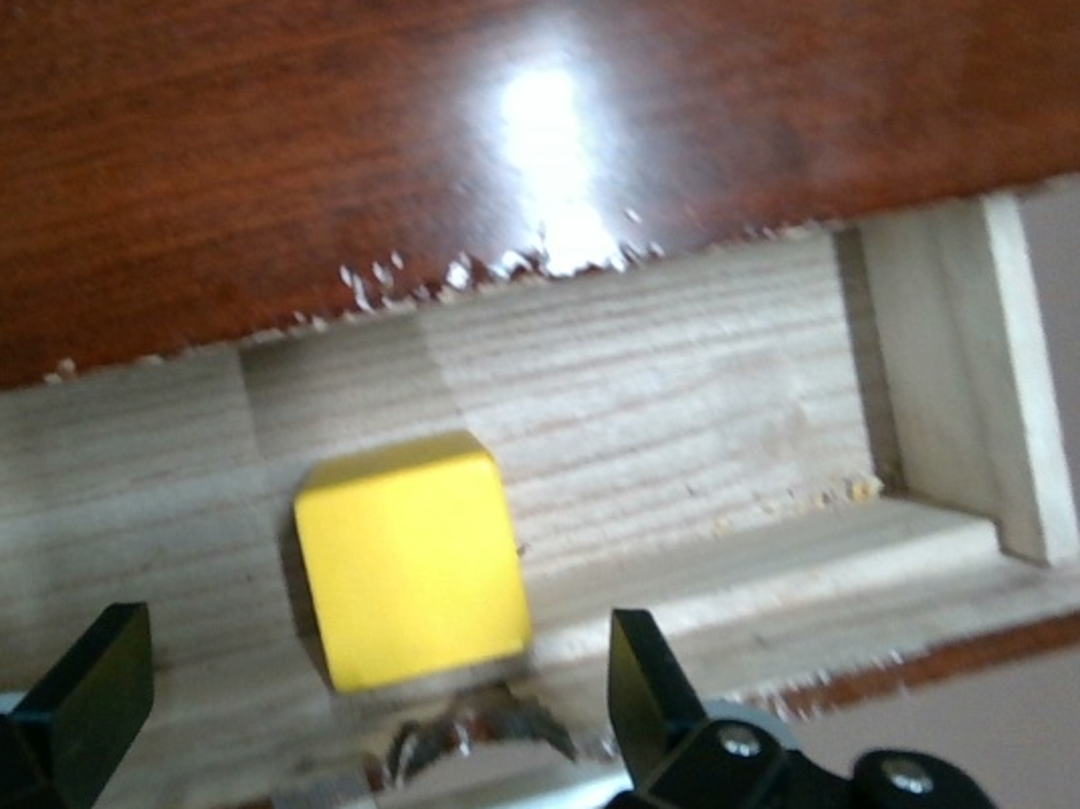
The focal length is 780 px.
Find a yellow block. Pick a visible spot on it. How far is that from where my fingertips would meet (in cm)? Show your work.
Where the fingertips would meet: at (387, 628), depth ≈ 16.4 cm
Yellow block: at (404, 523), depth ≈ 18.8 cm
Ahead = object depth - fingertip depth = 18.8 - 16.4 = 2.4 cm
Right of the fingertips ≈ 0.3 cm
Down from the fingertips ≈ -1.7 cm
Total distance = √(ahead² + right² + down²) = √(2.4² + 0.3² + (-1.7)²) = 3.0 cm
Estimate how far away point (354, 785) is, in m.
0.169
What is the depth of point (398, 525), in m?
0.188
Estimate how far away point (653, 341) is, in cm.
23.7
